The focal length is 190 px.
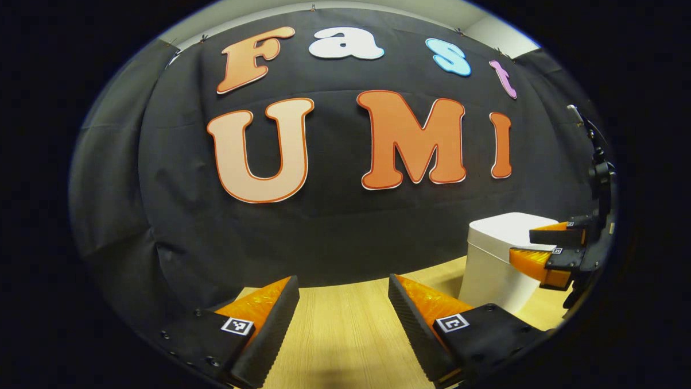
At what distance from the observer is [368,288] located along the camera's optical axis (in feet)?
1.836

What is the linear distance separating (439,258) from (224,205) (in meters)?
0.751

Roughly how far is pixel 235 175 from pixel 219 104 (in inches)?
10.48

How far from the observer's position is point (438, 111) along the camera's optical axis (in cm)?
46.7

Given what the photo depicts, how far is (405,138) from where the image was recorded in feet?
1.536

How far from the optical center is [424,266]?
22.51 inches

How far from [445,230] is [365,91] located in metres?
0.557

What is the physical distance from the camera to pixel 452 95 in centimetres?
46.9

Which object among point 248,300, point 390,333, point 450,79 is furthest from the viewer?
point 450,79

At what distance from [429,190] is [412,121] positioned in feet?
0.772

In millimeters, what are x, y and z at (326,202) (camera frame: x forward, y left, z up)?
(486, 50, -24)

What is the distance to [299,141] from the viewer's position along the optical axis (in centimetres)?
44.2

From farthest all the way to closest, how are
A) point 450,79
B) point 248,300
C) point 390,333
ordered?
point 450,79
point 390,333
point 248,300

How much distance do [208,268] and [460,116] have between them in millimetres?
1024

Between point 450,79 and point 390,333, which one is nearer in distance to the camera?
point 390,333

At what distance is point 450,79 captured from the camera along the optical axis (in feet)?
1.510

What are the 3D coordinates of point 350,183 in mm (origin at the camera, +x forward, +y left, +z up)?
(482, -13, 33)

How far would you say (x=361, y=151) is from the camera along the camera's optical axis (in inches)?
18.32

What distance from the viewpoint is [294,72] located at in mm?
407

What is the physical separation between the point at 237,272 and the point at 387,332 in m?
0.509

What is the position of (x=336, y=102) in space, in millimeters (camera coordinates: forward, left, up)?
(435, 22, 279)

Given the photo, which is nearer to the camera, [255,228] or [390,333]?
[390,333]
